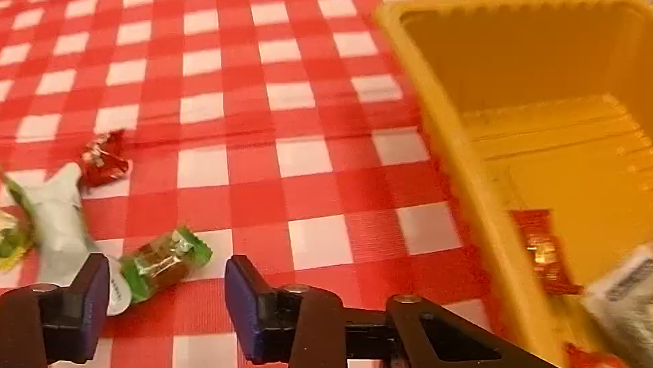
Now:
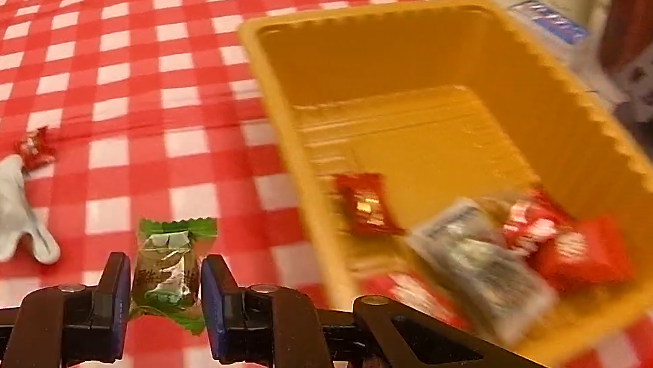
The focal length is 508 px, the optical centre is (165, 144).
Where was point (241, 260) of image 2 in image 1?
hidden
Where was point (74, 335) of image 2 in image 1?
on the gripper
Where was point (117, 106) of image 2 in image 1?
[209, 105]
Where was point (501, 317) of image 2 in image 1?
out of view
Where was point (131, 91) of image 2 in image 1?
[226, 85]
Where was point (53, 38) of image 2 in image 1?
[124, 17]
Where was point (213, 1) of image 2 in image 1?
out of view
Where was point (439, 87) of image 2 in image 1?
[587, 96]
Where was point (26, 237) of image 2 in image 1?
hidden
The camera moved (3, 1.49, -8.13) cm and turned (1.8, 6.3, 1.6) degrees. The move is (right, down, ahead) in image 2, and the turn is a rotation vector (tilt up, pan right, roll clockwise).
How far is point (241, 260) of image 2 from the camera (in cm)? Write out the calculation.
Same point in image 1: hidden, so can't triangulate
Estimated depth ≈ 27.7 cm
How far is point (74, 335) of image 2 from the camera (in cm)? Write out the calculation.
Same point in image 1: it moves with the camera, so can't triangulate
Estimated depth ≈ 8.8 cm
